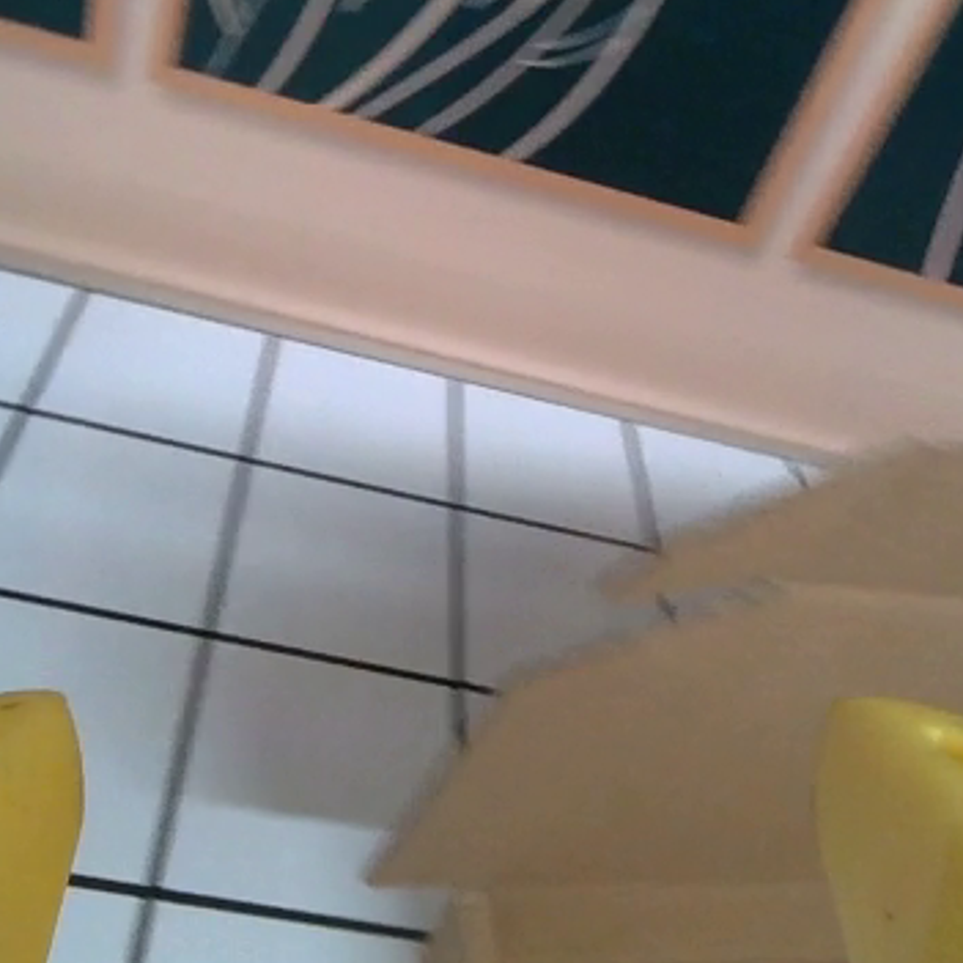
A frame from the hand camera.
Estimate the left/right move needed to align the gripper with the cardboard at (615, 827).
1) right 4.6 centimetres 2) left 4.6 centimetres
1

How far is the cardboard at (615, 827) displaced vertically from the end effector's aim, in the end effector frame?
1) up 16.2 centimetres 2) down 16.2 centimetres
2

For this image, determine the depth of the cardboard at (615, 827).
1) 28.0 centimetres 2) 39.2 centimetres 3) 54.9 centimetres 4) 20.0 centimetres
1

